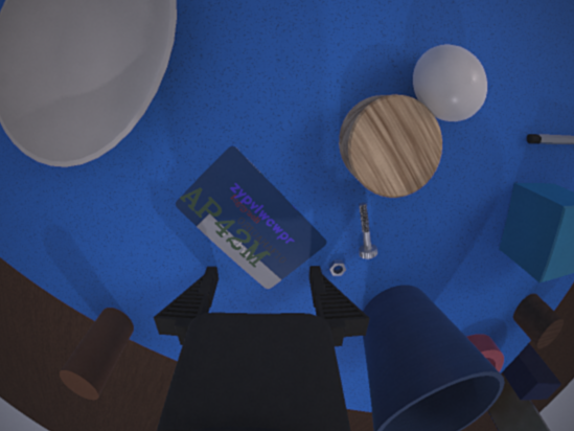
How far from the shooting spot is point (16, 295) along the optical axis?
1364 mm

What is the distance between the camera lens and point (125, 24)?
0.429 ft

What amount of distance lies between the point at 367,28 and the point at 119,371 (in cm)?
217.8

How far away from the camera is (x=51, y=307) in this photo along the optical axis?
1.383 m

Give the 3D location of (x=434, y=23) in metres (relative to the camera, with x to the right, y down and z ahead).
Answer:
(0.092, -0.115, 0.139)

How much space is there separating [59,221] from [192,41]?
16.4cm

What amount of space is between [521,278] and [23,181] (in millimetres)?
435

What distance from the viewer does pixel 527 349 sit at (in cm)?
123.3

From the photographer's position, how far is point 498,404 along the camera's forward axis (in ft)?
4.018

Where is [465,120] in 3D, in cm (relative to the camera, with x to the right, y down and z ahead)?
(11.7, -6.0, 16.2)

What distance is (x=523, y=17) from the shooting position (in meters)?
0.132

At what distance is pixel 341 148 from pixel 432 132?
2.02 inches

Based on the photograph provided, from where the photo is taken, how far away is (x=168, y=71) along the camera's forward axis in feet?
0.484

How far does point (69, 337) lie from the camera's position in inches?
58.10
